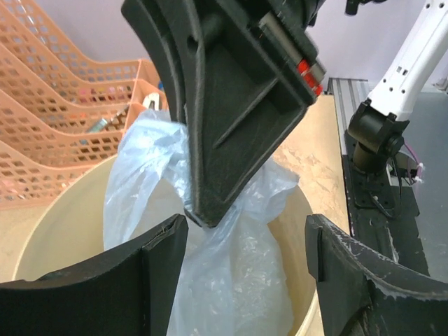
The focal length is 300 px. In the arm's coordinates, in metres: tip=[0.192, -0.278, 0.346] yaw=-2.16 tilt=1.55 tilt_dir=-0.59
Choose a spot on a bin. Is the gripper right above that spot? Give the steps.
Bin: at (64, 241)
Going straight down, the gripper lands at: (261, 315)
Offset right in the image ≈ -0.175 m
Offset up in the image ≈ 0.048 m
Image right, in the arm's axes = (cos(yaw), sin(yaw)) = (cos(-2.16), sin(-2.16)) = (-0.556, -0.831)
Image up, in the arm's axes = (-sin(yaw), cos(yaw)) = (0.831, -0.556)
Move = offset right × image right + offset up × image up = -0.175 × (-0.556, -0.831) + 0.048 × (0.831, -0.556) = (0.137, 0.119) m
New position = tip + move = (0.192, -0.278) + (0.137, 0.119) = (0.329, -0.159) m
Length of the move = √(0.137² + 0.119²) = 0.181 m
Lined up (within 0.02 m)? 0.181 ≥ 0.02, so no
